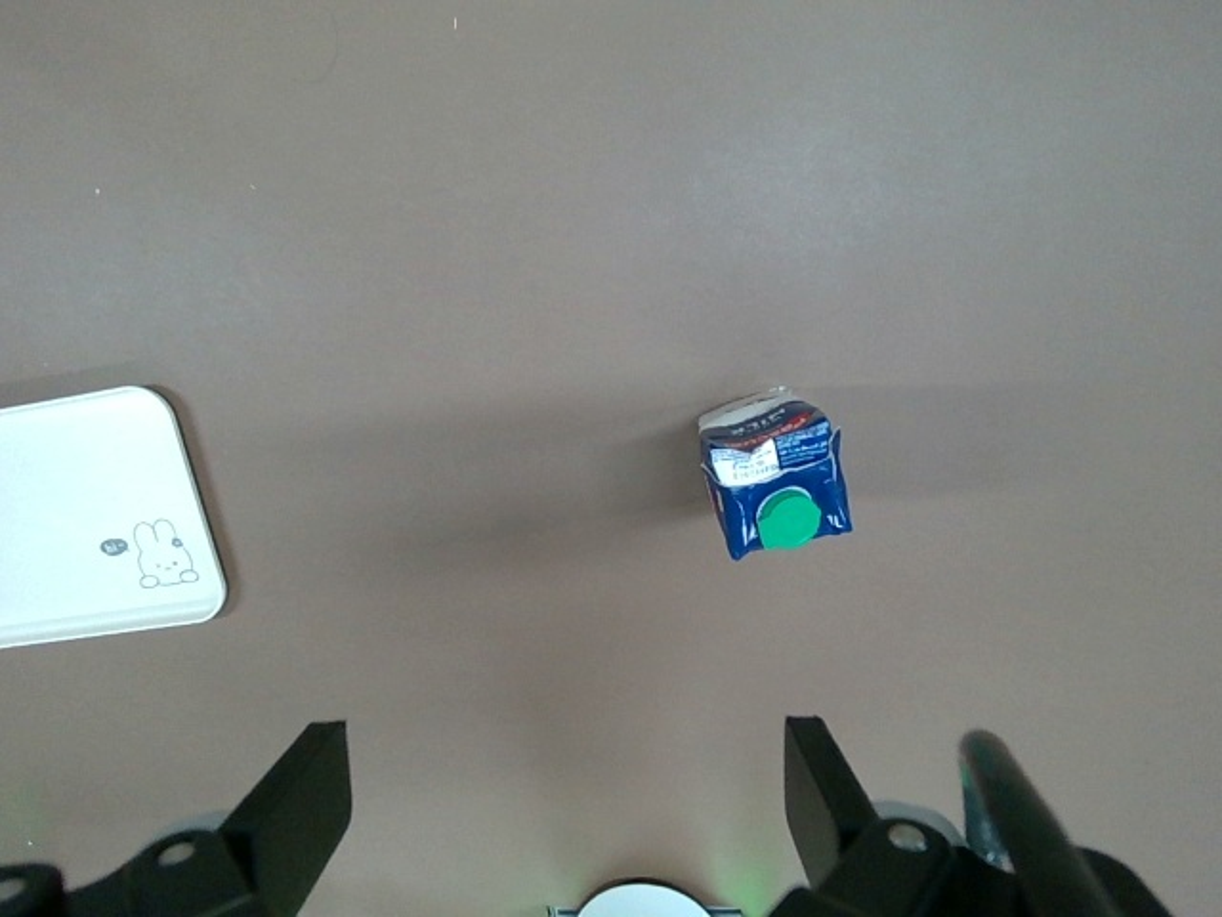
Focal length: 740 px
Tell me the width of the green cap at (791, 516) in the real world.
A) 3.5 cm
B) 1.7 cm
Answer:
A)
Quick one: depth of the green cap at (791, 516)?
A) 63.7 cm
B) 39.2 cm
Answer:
B)
